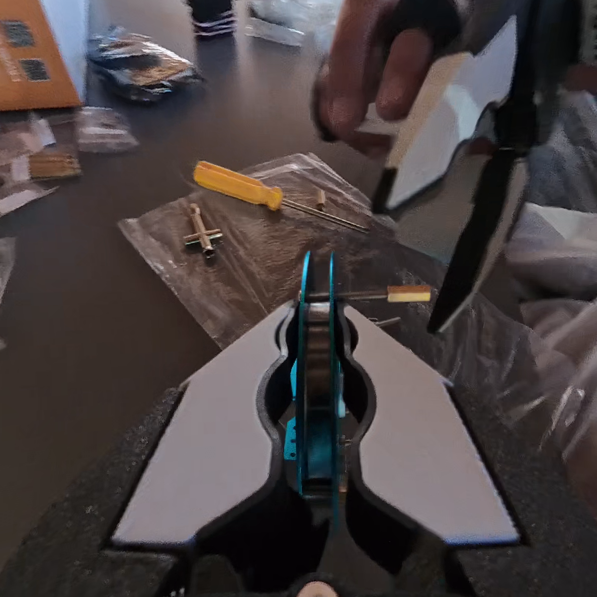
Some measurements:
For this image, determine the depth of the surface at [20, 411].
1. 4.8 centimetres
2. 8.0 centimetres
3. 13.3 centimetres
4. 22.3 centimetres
4.
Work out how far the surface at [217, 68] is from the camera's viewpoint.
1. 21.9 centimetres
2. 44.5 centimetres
2.
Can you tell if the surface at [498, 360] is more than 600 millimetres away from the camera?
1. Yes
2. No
2.
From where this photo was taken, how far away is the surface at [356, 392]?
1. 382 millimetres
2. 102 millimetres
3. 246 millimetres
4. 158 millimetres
2.
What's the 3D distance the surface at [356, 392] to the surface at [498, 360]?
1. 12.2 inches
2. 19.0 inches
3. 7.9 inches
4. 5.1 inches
3.
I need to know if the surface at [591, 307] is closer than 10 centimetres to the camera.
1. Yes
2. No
2.
